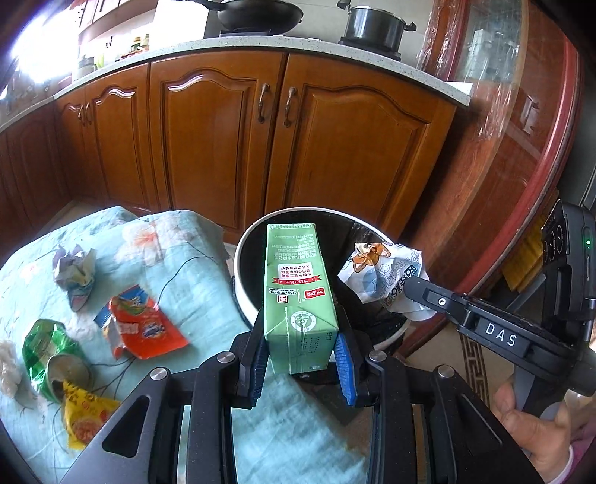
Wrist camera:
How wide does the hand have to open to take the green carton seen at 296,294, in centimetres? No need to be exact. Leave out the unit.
3

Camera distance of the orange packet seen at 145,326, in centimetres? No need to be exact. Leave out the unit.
16

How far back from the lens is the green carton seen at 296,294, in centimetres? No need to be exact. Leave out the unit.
11

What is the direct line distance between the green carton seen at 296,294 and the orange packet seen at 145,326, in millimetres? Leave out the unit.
141

